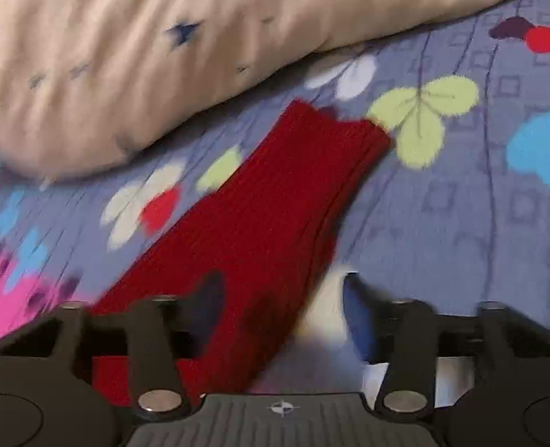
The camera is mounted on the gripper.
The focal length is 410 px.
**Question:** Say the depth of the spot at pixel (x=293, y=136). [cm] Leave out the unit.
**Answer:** 23.5

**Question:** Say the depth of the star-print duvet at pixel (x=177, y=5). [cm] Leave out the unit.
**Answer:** 24.1

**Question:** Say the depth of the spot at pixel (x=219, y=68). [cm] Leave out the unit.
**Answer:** 27.0

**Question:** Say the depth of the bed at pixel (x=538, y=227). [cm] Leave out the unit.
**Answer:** 14.9

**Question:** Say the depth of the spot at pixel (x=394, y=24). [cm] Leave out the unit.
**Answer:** 25.5

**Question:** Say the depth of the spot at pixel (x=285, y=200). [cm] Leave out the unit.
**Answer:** 21.0

